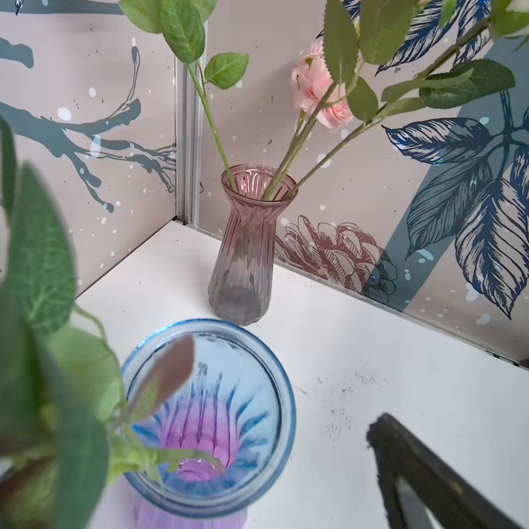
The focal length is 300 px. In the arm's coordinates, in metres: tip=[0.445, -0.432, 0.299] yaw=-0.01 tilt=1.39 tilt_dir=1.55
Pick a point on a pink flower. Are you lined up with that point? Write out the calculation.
Pink flower: at (309, 78)
Where the gripper would land if it went straight down: (212, 505)
Offset right in the picture ≈ 0.090 m
Offset up in the picture ≈ 0.327 m
Picture right, in the arm's axes = (cos(yaw), sin(yaw)) = (cos(-0.01), sin(-0.01)) = (1.000, -0.010)
Picture up, in the arm's axes = (-sin(yaw), cos(yaw)) = (0.010, 1.000)
Move = offset right × picture right + offset up × picture up = 0.090 × (1.000, -0.010) + 0.327 × (0.010, 1.000) = (0.093, 0.326) m
Target = tip + move = (0.445, -0.432) + (0.093, 0.326) = (0.538, -0.106) m
Distance to move = √(0.093² + 0.326²) = 0.339 m
Lined up (within 0.02 m)? 0.339 ≥ 0.02, so no
